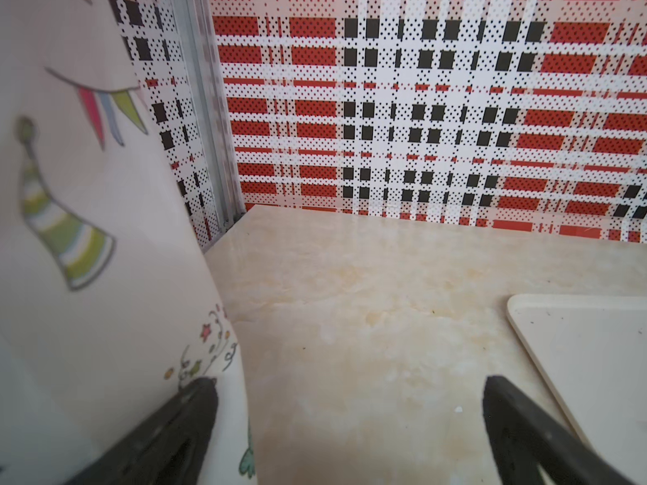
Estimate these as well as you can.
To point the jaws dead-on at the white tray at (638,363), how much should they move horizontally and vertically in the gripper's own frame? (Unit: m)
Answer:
right by 0.273, down by 0.133
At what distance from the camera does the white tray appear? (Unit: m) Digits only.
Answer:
0.262
